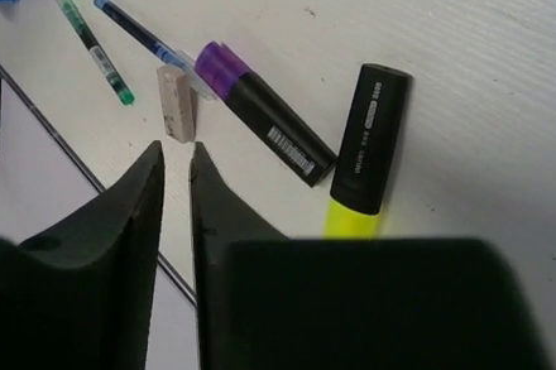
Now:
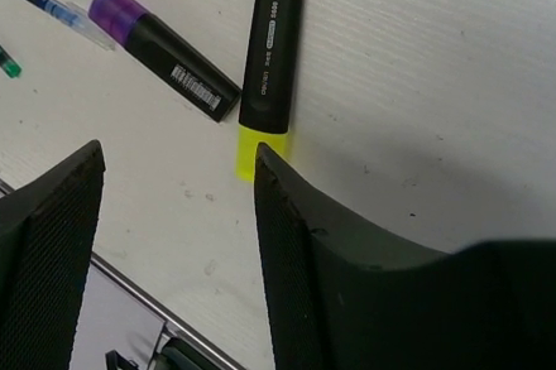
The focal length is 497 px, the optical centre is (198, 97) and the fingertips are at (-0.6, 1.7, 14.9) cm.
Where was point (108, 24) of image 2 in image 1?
[211, 79]
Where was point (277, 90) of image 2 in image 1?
[371, 172]
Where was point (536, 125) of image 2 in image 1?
out of view
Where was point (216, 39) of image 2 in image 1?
[317, 106]
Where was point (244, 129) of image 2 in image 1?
[334, 203]
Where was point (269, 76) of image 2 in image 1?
[365, 156]
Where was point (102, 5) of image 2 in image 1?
[208, 60]
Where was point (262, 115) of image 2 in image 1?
[353, 193]
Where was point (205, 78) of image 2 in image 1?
[300, 143]
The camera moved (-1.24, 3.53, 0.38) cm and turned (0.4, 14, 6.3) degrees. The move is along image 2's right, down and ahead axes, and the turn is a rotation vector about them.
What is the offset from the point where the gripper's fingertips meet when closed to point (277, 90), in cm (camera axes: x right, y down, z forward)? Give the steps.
Match in image 1: (371, 172)
Lens distortion: small
With the camera's turn undone = (371, 172) rotated by (-0.4, -14, -6.3) degrees = (250, 159)
Disparity in y = 159 - 90 = 69 px
Pixels from centre = 159 - 97 = 62 px
Depth = (focal length · move down - pixels from centre · move ahead) / disparity = (497 · 3.53 - 62 · 0.38) / 69 = (1754.41 - 23.56) / 69 = 1730.85 / 69 = 25.1 cm
Right of the camera = (x - centre x) · depth / focal length = (277 - 198) · 25.1 / 497 = 4.0 cm
Down from the camera = (y - centre y) · depth / focal length = (90 - 97) · 25.1 / 497 = -0.4 cm
From the fingertips = (right, down, depth) - fingertips = (4.0, -0.4, 25.1) - (-0.6, 1.7, 14.9) = (4.6, -2.1, 10.2) cm
Between the fingers? no
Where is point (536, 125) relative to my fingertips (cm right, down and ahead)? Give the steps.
Match in image 1: out of view, so can't triangulate
Estimated depth ≈ 20.9 cm
Right of the camera ≈ 14.4 cm
Down from the camera ≈ 1.2 cm
From the fingertips = (right, down, depth) - fingertips = (14.4, 1.2, 20.9) - (-0.6, 1.7, 14.9) = (15.0, -0.5, 6.0) cm
Between the fingers? no
